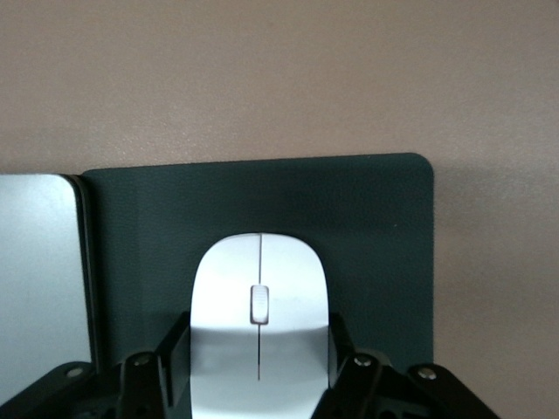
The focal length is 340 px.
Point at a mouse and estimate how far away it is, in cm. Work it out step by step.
Pixel: (258, 307)
Edges: (190, 326), (327, 326)
Size in pixels = 327 - 190 = 137 px
Actual size ≈ 5.7 cm
Distance = focal length · actual size / size in pixels = 340 · 5.7 / 137 = 14.1 cm
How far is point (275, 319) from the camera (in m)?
0.140
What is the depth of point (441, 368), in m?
0.109
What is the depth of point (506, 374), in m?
0.167
